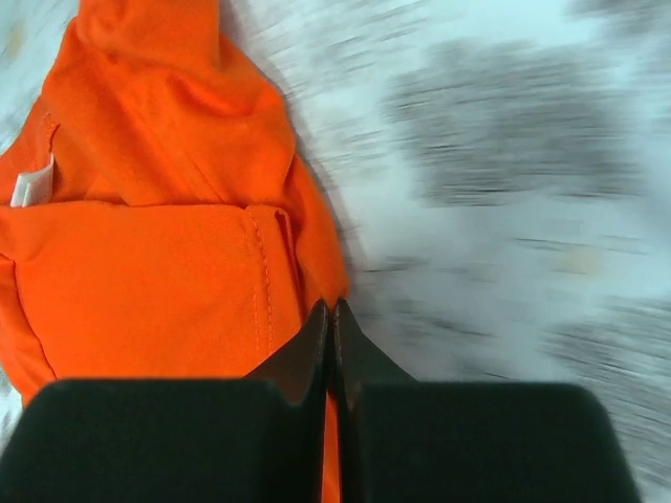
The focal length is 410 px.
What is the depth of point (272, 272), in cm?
15.3
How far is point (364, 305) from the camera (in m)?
0.15
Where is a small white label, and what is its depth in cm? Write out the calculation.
Position in the image: (31, 183)
Edge pixels: (16, 179), (52, 181)
Apparent span = sqrt((52 - 16)**2 + (181 - 179)**2) = 36 px
Real span ~ 1.8 cm
Depth = focal length * real span / apparent span = 410 * 1.8 / 36 = 20.5 cm
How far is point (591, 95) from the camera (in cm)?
11.6
